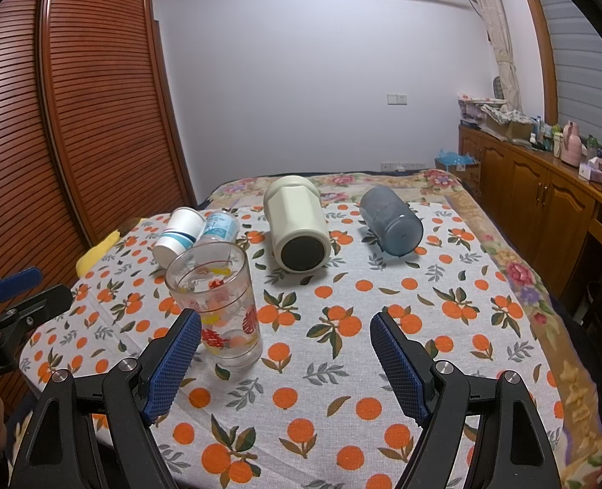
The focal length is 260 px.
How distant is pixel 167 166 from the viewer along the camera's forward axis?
120.0 centimetres

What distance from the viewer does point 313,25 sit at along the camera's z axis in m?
1.54

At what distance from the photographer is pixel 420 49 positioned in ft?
5.05

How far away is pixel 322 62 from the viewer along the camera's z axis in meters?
1.72

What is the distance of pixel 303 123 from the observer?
2.03 meters

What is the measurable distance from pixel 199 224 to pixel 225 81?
2060 millimetres

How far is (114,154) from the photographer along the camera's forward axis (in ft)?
2.68

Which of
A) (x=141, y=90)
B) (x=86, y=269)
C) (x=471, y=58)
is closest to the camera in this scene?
(x=86, y=269)

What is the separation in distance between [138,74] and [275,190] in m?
1.16

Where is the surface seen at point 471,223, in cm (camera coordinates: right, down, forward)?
(68.0, -8.1, 87.6)

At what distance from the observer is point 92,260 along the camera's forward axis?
0.53m

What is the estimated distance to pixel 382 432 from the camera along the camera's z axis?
15.4 centimetres

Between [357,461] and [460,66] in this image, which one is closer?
[357,461]

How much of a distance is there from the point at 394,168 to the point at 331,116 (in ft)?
2.39

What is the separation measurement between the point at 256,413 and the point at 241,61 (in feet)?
7.67

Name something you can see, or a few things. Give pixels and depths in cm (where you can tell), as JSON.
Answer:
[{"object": "blue-grey tumbler", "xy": [390, 225], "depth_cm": 31.7}, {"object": "wooden sideboard", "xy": [547, 191]}, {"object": "cream jar", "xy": [297, 227], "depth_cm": 29.7}, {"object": "clear plastic bottle", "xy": [219, 227]}, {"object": "printed clear glass", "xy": [219, 305]}, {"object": "white paper cup", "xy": [179, 233], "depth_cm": 35.3}]

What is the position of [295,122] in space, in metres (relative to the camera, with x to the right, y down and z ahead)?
(-0.040, -1.030, 2.026)

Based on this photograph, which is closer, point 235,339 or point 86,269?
point 235,339
